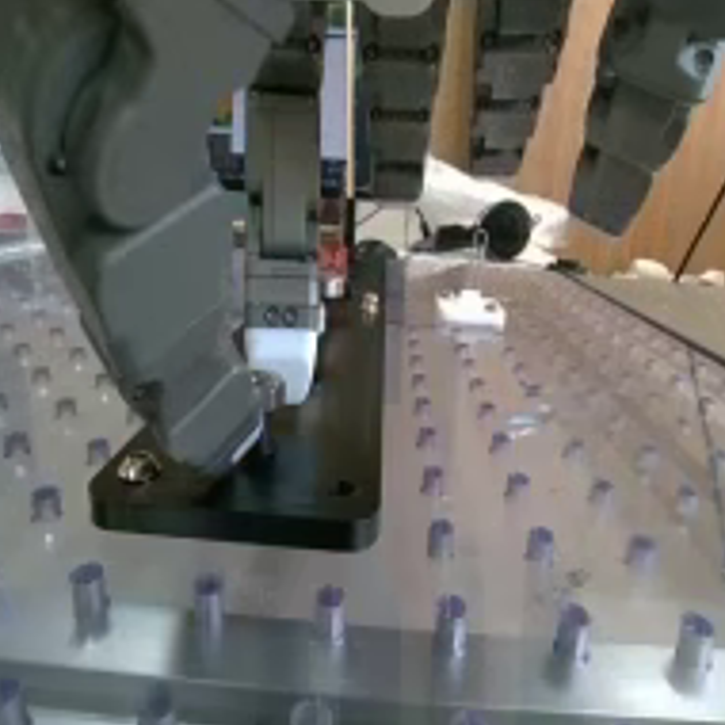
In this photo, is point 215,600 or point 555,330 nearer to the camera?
point 215,600

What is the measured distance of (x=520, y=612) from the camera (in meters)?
0.11

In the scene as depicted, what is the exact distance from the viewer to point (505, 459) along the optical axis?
16.5 cm

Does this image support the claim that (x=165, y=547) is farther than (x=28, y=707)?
Yes

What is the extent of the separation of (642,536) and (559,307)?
0.27 m

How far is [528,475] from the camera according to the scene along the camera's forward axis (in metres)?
0.16

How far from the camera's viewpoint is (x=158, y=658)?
0.09m

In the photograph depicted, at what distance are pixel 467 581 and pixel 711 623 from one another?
4.9 cm

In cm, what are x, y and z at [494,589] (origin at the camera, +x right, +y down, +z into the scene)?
(2.9, 3.8, 11.3)

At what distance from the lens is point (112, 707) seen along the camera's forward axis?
0.09 metres

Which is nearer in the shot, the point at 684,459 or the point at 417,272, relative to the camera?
the point at 684,459

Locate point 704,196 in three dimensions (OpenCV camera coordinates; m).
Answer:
(1.844, -0.675, 2.763)

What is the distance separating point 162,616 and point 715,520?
14.2 cm

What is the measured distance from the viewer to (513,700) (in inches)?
3.52

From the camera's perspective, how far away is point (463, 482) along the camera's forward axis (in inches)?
5.96

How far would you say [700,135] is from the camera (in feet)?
8.85

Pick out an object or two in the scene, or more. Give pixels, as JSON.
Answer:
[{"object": "smaller nut", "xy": [272, 391]}]
